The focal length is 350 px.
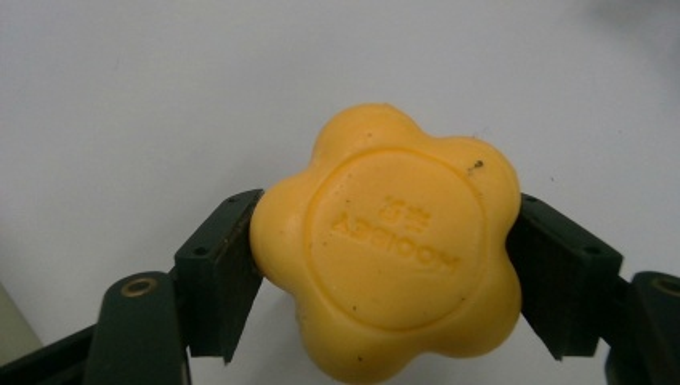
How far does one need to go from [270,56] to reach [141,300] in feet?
0.496

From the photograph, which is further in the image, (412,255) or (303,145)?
(303,145)

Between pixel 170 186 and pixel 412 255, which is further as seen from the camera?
pixel 170 186

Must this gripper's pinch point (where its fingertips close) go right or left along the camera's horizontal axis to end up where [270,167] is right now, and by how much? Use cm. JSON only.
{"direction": "left", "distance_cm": 4.2}

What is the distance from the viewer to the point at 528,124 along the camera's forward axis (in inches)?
6.63

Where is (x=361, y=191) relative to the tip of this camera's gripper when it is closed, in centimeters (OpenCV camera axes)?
(-0.5, -0.8, -4.5)

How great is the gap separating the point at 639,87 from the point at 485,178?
0.557ft

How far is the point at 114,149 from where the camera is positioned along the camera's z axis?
163 mm

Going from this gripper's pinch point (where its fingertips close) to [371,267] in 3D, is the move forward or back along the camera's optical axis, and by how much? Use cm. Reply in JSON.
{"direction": "back", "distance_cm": 4.5}

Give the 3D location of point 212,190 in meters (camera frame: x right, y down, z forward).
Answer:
(-0.057, -0.001, 0.155)

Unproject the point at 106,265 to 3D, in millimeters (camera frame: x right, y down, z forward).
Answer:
(-97, 30, 143)

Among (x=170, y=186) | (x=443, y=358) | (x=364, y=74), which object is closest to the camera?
(x=443, y=358)

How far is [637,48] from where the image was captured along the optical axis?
0.185 metres

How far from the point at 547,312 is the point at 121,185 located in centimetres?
16.8

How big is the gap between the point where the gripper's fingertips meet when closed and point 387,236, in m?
0.045

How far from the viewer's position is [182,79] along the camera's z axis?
178mm

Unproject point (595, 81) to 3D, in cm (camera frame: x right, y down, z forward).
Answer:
(13.2, -5.8, 17.8)

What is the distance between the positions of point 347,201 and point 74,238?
5.53 inches

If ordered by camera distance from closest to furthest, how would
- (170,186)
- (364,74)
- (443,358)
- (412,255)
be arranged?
(412,255) → (443,358) → (170,186) → (364,74)

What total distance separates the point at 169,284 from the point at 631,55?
23.9 cm

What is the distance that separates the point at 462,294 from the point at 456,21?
0.570 ft

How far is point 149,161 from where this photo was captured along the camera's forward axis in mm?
161

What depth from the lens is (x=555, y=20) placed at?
0.193 meters

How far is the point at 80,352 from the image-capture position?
61 millimetres

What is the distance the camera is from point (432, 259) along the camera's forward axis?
0.068m

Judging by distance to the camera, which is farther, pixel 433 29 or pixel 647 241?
pixel 433 29

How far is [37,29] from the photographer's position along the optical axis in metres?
0.190
